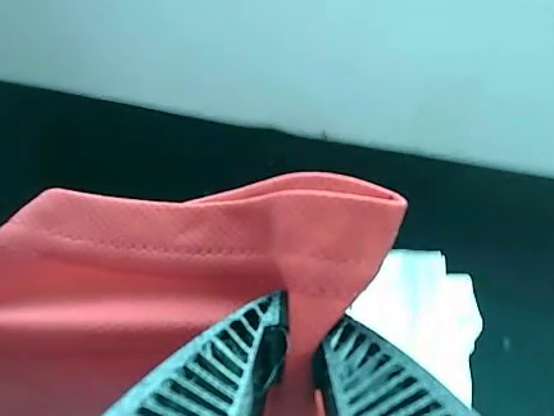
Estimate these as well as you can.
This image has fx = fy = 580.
Work out how far the spot at pixel (267,90) is from the camera's viewpoint.
0.527 metres.

The spot at pixel (146,22) or the spot at pixel (249,116), farther from camera?
The spot at pixel (249,116).

Estimate the distance that separates the spot at pixel (267,90) and the spot at pixel (146,22).
0.114 metres.

Need depth of the spot at pixel (204,43) from the camera.
0.489 metres.

Guess how far the spot at pixel (334,31) is from the lens.
0.476 metres.

Say which is nearer to the lens: the spot at pixel (222,140) or the spot at pixel (35,294).
The spot at pixel (35,294).

Checking: how far is the spot at pixel (204,43) from the spot at pixel (222,140)?
0.084 metres.

